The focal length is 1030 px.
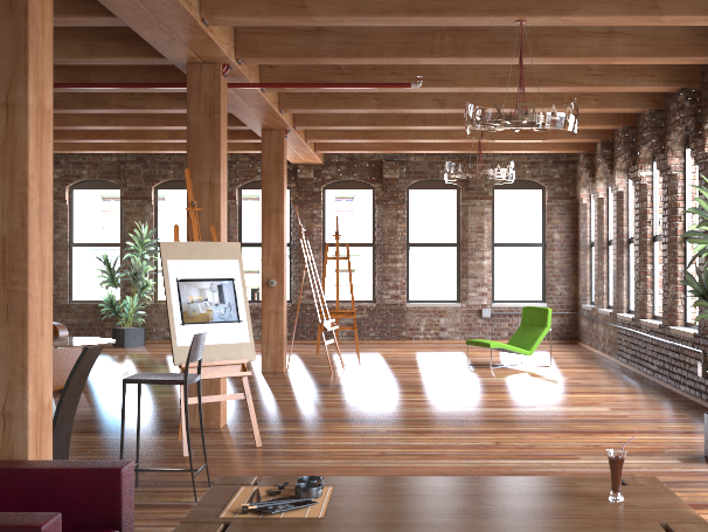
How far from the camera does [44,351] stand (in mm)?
4574

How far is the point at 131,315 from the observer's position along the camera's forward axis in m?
17.8

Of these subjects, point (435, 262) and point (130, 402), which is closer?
point (130, 402)

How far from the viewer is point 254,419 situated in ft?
26.1

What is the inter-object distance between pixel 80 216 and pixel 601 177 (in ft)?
29.6

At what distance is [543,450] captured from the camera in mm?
7672

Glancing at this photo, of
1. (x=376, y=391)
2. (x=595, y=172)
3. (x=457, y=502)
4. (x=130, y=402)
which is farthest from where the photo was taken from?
(x=595, y=172)

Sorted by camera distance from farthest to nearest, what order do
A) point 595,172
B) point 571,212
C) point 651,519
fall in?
point 571,212, point 595,172, point 651,519

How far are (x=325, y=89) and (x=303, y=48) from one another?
1587mm

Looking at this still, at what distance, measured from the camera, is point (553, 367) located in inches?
538

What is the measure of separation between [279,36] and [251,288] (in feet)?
32.3

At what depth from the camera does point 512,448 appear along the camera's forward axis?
778 cm

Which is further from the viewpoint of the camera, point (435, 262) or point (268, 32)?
point (435, 262)

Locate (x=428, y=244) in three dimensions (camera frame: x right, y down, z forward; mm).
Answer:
(1299, -368, 18044)

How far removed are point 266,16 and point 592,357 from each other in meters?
9.39

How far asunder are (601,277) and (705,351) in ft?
19.2

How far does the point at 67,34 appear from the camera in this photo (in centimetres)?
884

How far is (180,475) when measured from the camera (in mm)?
6912

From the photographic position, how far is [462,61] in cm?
881

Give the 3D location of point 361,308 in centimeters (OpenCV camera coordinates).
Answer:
(14, 73, 1797)

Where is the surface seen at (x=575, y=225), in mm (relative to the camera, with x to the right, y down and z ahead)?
(3837, -709, 17765)

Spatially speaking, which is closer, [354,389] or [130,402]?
[130,402]

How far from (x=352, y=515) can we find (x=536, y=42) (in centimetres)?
599
